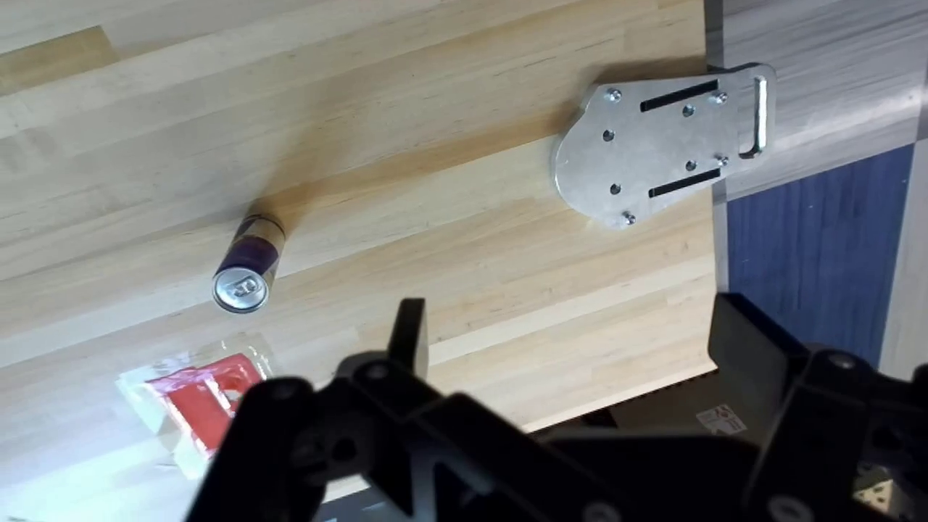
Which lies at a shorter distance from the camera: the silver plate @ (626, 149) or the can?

the can

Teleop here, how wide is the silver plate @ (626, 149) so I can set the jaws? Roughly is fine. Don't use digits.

one hundred fifty-six millimetres

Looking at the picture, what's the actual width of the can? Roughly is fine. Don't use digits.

forty-eight millimetres

